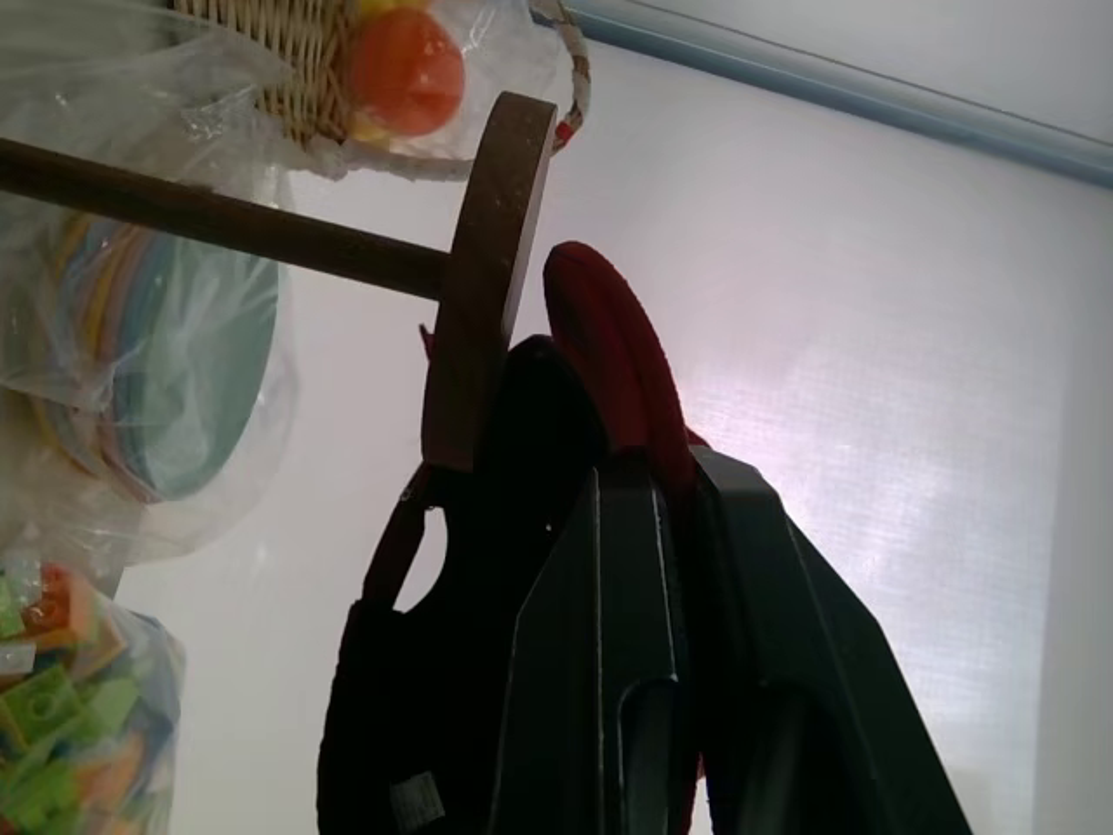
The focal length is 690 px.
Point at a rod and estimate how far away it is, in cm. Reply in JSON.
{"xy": [192, 213], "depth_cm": 15.1}
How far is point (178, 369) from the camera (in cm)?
38.3
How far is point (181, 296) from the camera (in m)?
0.380
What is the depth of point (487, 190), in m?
0.124
